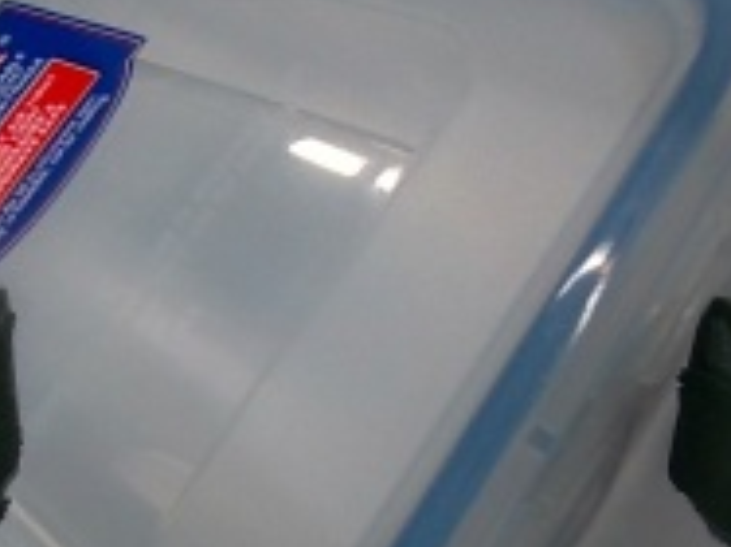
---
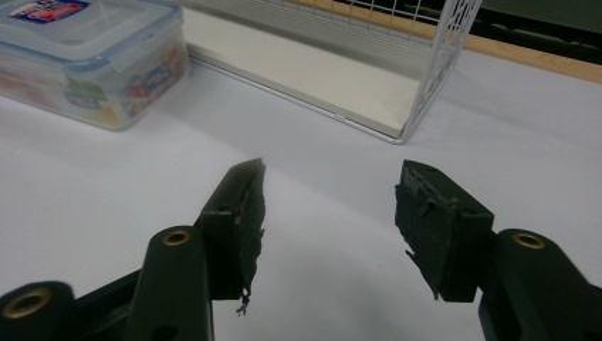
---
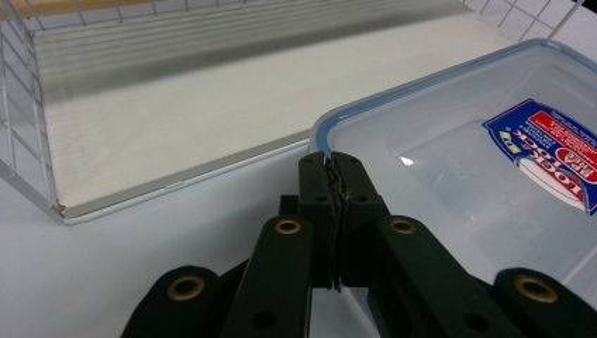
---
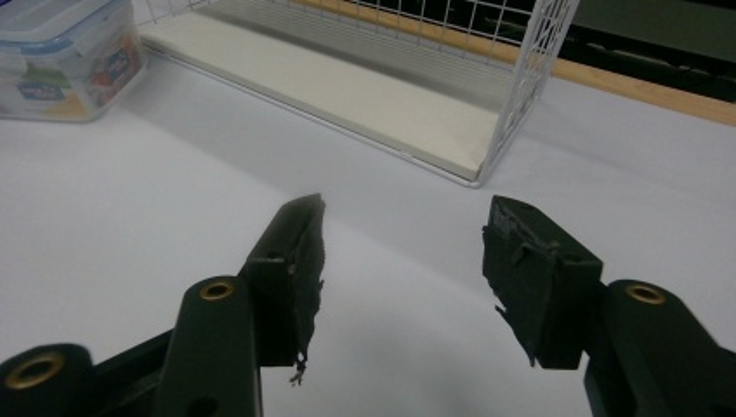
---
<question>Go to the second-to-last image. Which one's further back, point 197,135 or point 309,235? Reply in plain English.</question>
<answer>Between point 197,135 and point 309,235, the greater distance from the camera belongs to point 197,135.</answer>
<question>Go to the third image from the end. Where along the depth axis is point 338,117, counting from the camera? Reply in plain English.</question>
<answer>The camera's distance to point 338,117 comes out to 278 millimetres.</answer>
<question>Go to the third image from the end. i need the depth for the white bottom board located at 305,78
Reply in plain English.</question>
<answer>The camera sees the white bottom board located at 305,78 at a depth of 303 millimetres.</answer>
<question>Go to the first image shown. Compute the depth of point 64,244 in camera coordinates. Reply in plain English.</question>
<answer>The picture puts point 64,244 at a depth of 113 millimetres.</answer>
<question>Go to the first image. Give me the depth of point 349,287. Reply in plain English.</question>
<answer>Relative to the camera, point 349,287 sits at a depth of 95 millimetres.</answer>
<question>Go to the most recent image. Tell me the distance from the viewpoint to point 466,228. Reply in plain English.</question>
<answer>Seen from the camera, point 466,228 lies at a depth of 248 millimetres.</answer>
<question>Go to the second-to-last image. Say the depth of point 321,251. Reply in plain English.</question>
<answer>Along the camera's viewing axis, point 321,251 is 82 millimetres out.</answer>
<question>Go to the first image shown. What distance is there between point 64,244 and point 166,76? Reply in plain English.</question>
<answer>Point 64,244 and point 166,76 sit about 29 millimetres from each other.</answer>
